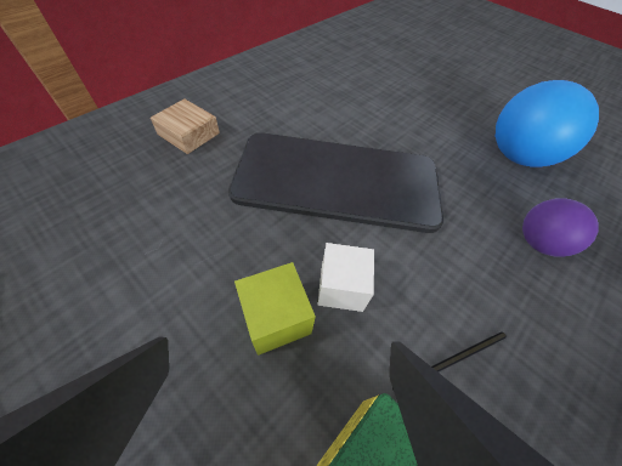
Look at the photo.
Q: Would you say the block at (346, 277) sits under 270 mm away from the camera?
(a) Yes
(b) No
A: a
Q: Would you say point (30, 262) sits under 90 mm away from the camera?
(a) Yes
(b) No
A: b
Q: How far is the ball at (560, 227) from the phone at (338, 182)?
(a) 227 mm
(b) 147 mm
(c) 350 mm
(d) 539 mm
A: b
